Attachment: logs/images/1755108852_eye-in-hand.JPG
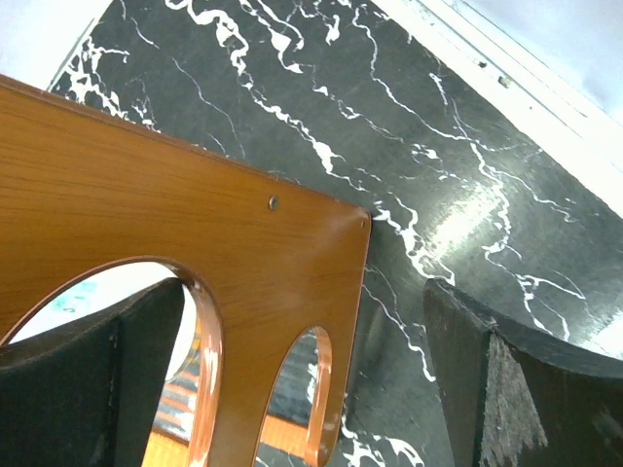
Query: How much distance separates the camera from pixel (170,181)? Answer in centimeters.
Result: 13.4
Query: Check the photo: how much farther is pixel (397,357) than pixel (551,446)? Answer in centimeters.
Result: 24.4
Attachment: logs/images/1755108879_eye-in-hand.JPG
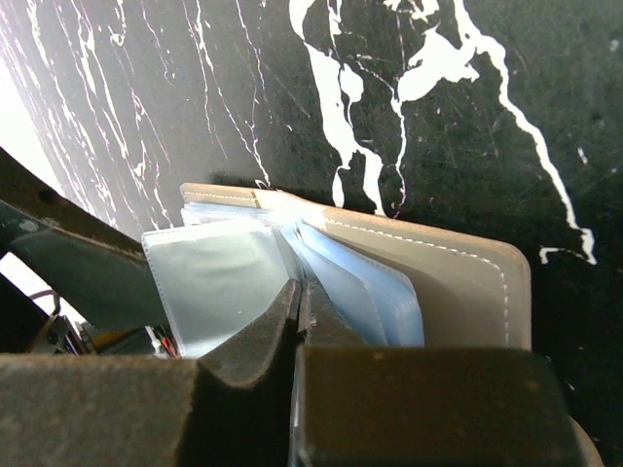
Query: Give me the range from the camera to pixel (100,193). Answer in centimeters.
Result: 38.8
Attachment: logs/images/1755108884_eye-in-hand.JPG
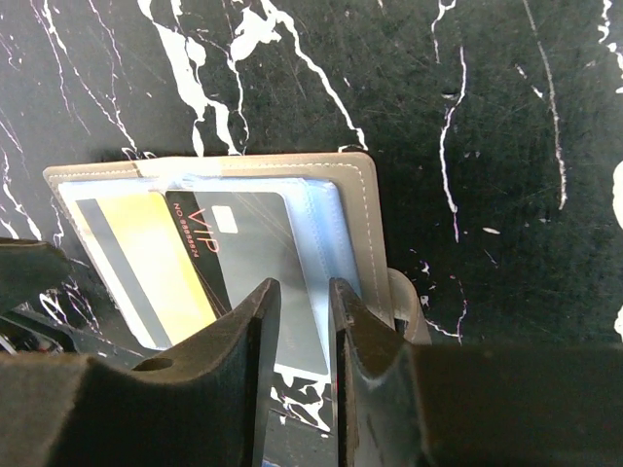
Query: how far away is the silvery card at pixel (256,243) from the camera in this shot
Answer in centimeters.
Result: 15.8
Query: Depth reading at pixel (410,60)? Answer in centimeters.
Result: 10.7
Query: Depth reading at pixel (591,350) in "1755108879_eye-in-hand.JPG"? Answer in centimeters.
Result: 8.2
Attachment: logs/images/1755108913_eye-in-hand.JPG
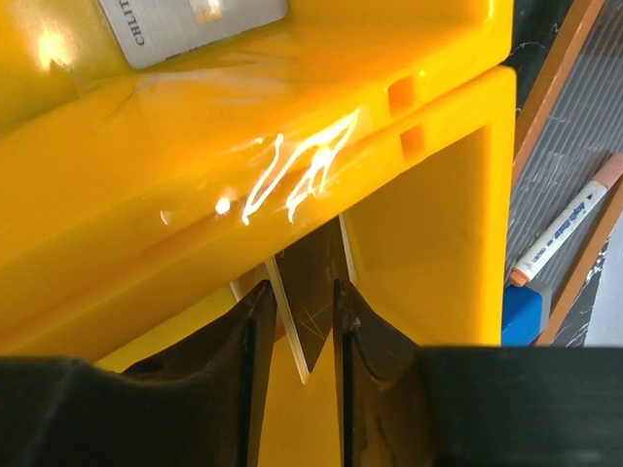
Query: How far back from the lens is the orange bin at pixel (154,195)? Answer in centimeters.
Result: 6.9
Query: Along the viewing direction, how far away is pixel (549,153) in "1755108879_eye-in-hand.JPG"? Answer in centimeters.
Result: 7.3
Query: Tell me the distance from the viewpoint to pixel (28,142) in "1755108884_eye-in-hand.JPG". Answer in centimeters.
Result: 21.6
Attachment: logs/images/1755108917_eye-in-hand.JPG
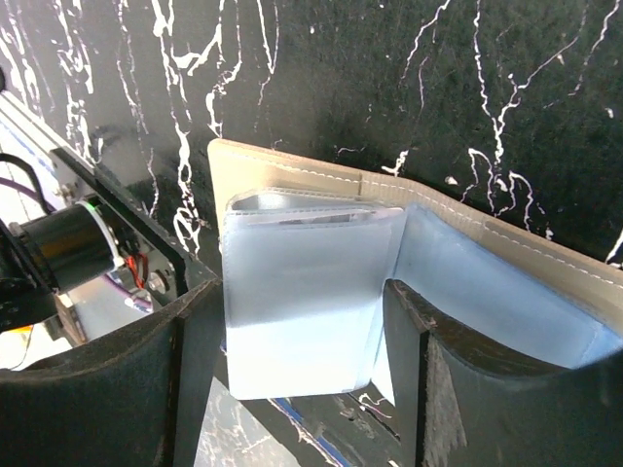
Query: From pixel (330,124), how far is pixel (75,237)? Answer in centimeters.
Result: 25.7
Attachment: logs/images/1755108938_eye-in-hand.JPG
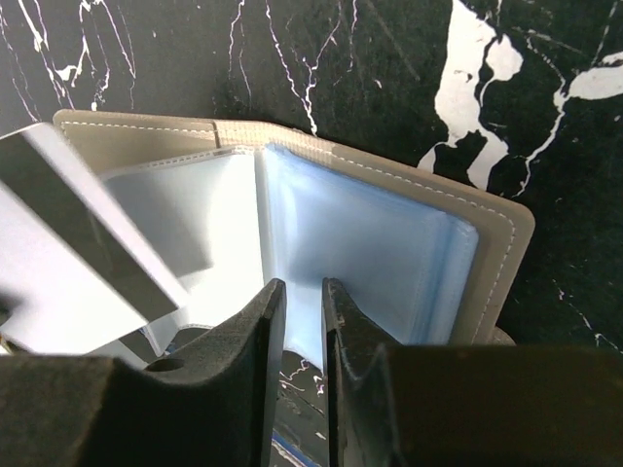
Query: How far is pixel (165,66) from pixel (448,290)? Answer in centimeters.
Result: 12.7
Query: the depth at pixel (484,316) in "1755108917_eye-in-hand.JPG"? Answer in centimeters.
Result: 13.2
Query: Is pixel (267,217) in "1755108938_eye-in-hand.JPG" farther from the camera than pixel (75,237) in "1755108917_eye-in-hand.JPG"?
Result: no
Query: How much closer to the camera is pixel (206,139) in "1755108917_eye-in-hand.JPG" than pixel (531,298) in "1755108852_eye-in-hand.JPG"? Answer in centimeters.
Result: 6.6
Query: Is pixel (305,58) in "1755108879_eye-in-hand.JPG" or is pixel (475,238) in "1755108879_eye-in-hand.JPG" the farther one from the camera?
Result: pixel (305,58) in "1755108879_eye-in-hand.JPG"
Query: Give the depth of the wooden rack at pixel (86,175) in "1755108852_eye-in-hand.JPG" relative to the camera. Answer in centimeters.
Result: 11.0
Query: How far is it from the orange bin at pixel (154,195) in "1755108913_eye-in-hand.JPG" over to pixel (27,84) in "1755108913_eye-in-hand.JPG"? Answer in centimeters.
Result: 6.8
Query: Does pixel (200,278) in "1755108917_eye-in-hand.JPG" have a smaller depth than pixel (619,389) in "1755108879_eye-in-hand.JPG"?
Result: no
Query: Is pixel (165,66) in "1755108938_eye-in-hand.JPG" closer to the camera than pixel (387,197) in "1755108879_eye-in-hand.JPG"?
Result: no
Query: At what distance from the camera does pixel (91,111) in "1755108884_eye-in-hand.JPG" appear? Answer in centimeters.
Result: 17.9
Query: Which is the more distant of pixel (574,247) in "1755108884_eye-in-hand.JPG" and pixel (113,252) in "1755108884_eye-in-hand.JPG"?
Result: pixel (113,252) in "1755108884_eye-in-hand.JPG"
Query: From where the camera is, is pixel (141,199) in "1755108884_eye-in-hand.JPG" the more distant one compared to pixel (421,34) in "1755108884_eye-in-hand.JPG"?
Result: yes
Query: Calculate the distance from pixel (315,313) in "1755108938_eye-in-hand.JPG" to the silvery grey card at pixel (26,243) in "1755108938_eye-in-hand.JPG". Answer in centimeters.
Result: 9.6
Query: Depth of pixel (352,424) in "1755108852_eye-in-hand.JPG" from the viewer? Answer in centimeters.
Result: 32.1
